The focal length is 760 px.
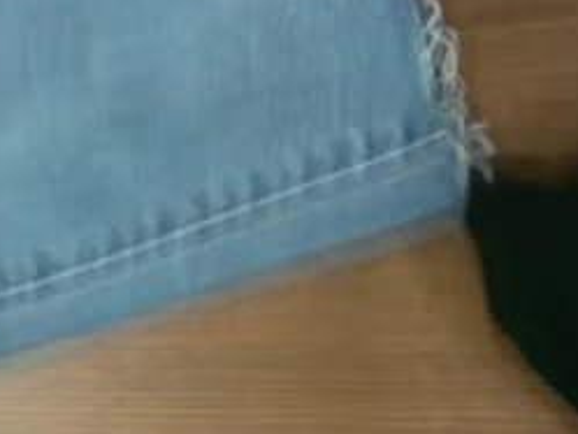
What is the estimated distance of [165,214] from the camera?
0.825 ft

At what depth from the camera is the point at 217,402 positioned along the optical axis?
0.246 m

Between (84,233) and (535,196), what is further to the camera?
(84,233)

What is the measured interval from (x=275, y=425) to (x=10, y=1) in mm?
174

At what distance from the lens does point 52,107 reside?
25.8cm

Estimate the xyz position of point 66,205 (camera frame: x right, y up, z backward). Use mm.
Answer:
(-77, 5, -255)

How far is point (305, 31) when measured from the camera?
0.249 m

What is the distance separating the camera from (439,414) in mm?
239

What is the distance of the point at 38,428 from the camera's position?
252 millimetres

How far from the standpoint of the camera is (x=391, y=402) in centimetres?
24.0

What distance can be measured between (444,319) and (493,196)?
0.045 m

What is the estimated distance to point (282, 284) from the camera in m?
0.246

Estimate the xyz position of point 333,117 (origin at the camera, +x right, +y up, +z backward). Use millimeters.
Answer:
(12, 31, -247)

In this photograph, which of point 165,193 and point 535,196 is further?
point 165,193

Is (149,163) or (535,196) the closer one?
(535,196)

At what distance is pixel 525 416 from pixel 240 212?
0.339 ft

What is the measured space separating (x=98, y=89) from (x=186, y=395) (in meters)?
0.109

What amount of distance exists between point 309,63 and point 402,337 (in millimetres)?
89

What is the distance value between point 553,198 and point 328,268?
0.217ft

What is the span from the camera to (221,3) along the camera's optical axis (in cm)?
25.3

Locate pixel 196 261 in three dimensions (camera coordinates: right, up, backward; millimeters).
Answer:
(-31, -15, -250)
